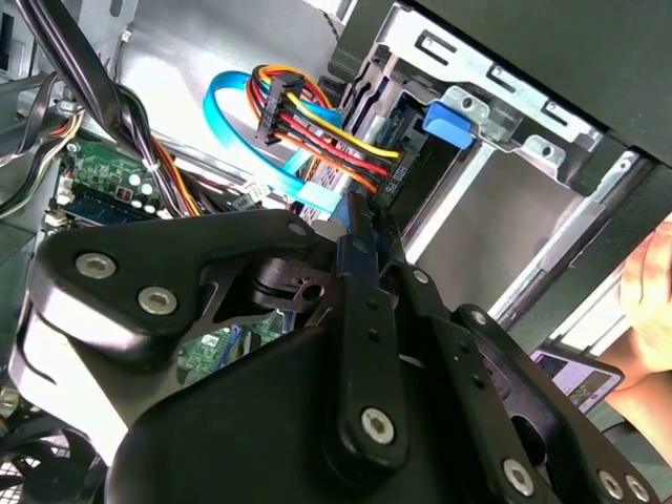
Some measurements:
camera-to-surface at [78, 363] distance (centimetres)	7
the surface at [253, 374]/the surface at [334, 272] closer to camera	surface at [253, 374]
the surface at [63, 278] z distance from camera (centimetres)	7
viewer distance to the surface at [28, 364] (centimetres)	8
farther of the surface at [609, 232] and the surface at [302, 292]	surface at [609, 232]
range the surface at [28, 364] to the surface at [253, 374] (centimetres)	4
